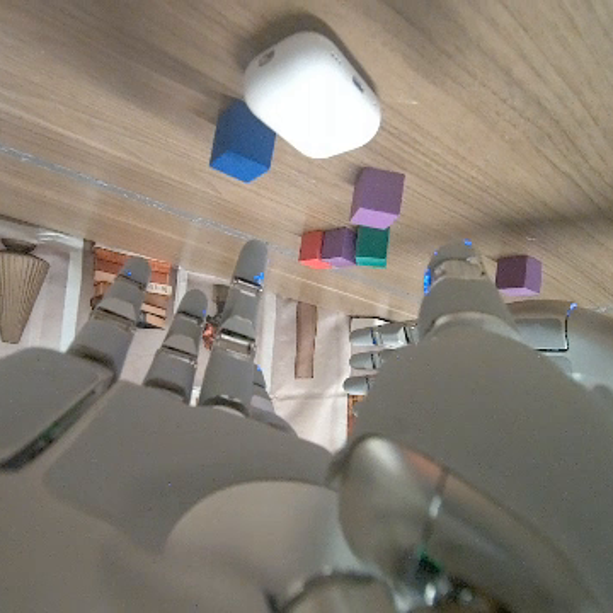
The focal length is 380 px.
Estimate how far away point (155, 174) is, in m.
0.298
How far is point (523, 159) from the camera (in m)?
0.197
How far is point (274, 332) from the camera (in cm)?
75.0
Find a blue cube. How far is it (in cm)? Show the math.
Location: (242, 142)
Edges: (215, 135), (273, 148)
Apparent span = √((273 - 215)² + (148 - 135)²) = 59 px
Actual span ≈ 3.1 cm
Depth = focal length × actual span / apparent span = 380 × 3.1 / 59 = 20.0 cm
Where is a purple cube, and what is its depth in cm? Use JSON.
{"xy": [377, 194], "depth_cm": 23.1}
